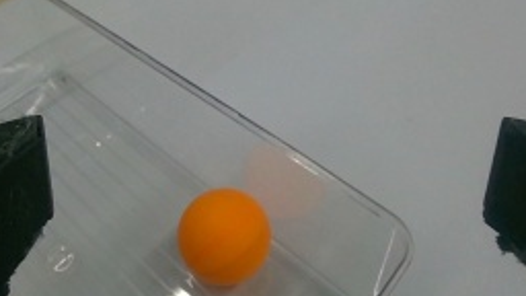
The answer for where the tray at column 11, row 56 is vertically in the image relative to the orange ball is up.
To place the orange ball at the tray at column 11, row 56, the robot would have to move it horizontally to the left in the image.
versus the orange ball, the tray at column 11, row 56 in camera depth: farther
